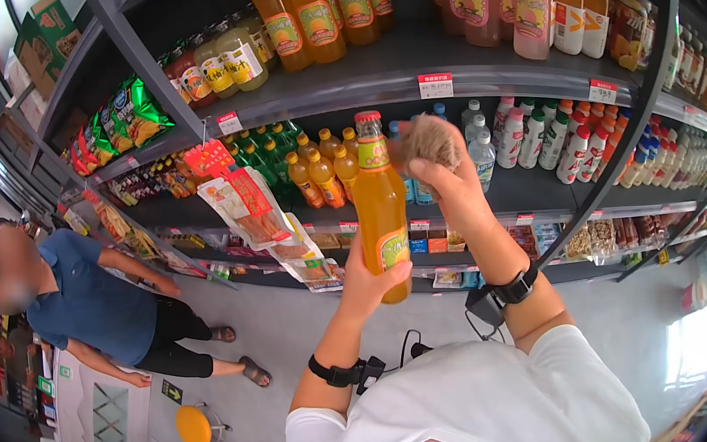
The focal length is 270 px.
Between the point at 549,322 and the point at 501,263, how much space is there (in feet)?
0.439

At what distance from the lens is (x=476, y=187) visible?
0.271 meters

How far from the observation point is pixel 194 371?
3.443 ft

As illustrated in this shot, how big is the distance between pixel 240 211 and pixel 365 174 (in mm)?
427

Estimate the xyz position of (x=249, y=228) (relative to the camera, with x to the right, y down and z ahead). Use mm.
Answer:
(-263, 19, 645)

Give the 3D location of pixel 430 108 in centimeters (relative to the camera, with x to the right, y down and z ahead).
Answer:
(21.1, -30.4, 66.6)

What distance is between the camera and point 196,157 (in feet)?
1.570

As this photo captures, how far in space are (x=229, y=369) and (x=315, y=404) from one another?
119.2 centimetres

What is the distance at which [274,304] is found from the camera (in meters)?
1.557

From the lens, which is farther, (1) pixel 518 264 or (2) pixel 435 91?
(2) pixel 435 91

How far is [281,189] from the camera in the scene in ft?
2.879

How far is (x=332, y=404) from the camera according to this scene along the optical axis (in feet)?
1.145

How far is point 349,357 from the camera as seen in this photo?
0.367 m

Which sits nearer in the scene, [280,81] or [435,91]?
[435,91]

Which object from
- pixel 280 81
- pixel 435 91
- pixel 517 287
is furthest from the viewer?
pixel 280 81

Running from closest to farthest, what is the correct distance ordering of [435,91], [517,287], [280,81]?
[517,287]
[435,91]
[280,81]

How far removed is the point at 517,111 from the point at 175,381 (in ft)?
7.868

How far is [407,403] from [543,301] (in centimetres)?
22.2

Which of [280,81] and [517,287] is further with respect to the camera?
[280,81]

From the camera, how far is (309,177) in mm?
700

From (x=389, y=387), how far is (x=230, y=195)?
52.1cm

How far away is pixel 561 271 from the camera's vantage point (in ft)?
2.714

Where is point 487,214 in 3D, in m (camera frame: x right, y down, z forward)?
(0.154, -0.006, 0.282)
